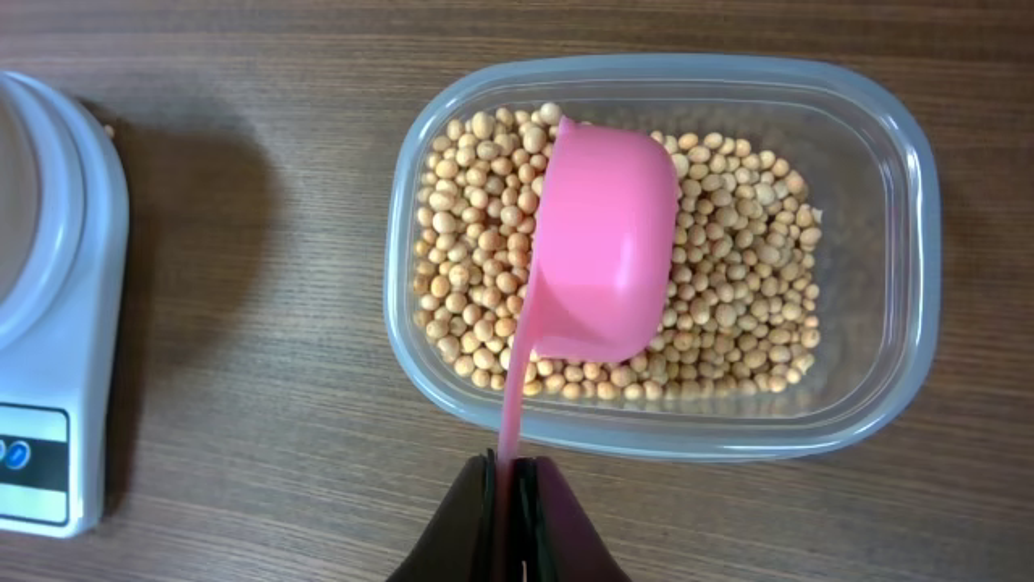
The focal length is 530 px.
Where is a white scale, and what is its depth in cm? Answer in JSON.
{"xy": [62, 180], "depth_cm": 23.0}
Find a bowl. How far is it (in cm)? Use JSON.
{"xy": [813, 113], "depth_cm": 15.9}
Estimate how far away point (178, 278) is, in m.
0.258
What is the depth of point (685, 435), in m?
0.152
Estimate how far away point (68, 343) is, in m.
0.238
